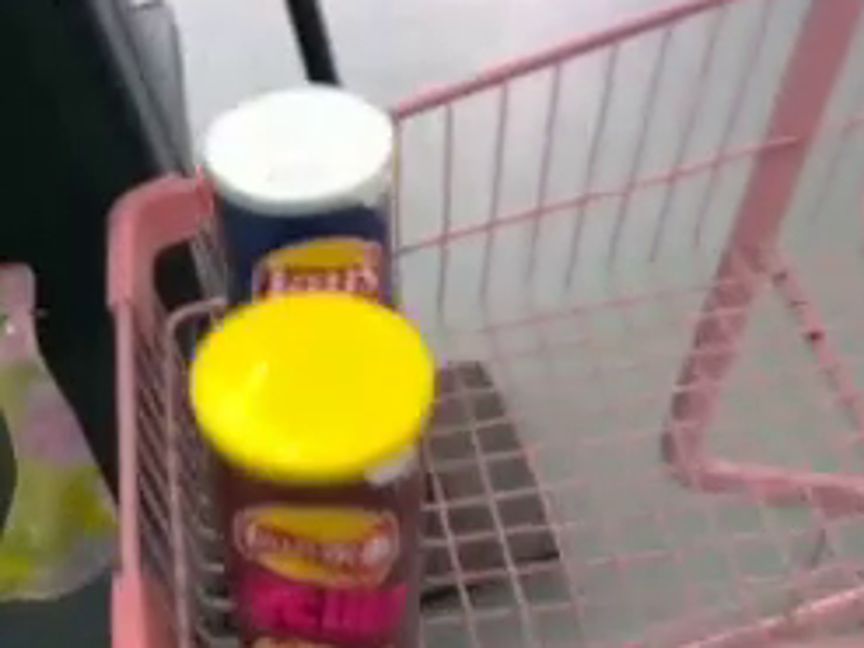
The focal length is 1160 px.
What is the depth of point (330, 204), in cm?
39.4
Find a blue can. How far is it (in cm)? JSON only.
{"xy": [299, 152], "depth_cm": 40.2}
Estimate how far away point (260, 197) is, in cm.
39.3
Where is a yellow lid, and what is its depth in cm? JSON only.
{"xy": [313, 366], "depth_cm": 32.6}
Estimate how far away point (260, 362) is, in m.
0.327
